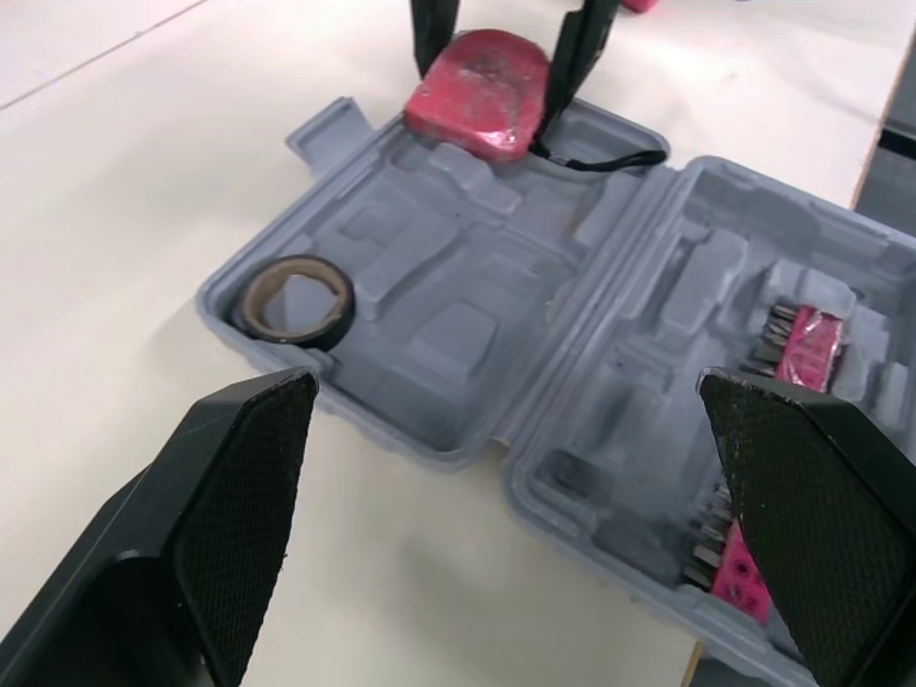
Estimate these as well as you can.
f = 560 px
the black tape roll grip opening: 4.3 centimetres
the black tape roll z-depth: 20.5 centimetres
